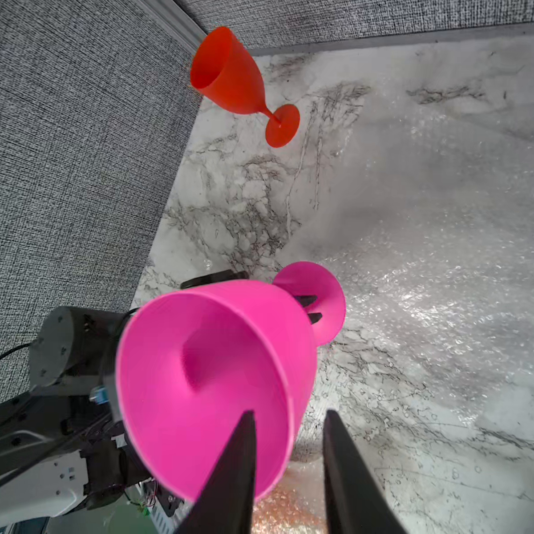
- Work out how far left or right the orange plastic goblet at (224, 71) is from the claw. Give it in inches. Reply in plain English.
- The arm's lateral step to align the jaws with the orange plastic goblet at (224, 71) is 3.4 in to the left.
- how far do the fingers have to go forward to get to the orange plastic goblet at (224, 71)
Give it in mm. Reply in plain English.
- Looking down the gripper's axis, the fingertips are behind the orange plastic goblet at (224, 71) by 379 mm.
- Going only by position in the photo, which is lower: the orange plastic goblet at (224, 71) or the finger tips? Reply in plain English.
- The finger tips are lower in the photo.
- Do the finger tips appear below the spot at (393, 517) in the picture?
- No.
